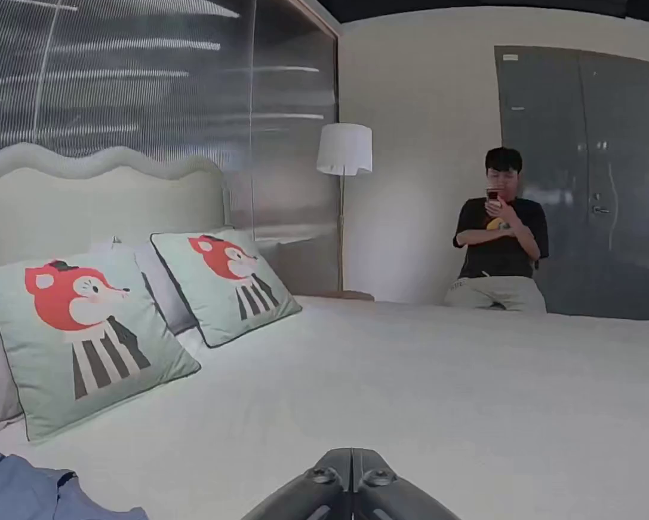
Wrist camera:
Distance from the spot at pixel (331, 17) to the spot at pixel (403, 162)? (in meters) Round it.

1.6m.

how far the spot at pixel (212, 189) from the spot at pixel (217, 499)
(in meters) Round it.

1.4m.

How much distance separates the camera from the spot at pixel (617, 421)? (in meters) Round it.

0.4m.

